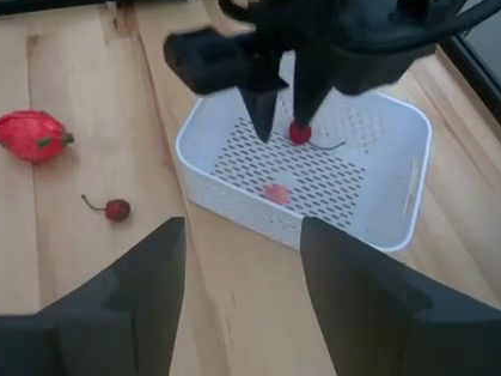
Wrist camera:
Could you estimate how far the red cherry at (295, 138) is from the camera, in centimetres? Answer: 40.6 cm
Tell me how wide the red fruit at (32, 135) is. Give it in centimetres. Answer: 5.4 cm
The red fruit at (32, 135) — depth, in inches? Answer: 14.1 in
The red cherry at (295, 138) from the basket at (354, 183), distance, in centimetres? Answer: 7.5 cm
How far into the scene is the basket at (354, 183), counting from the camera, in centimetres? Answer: 39.4 cm
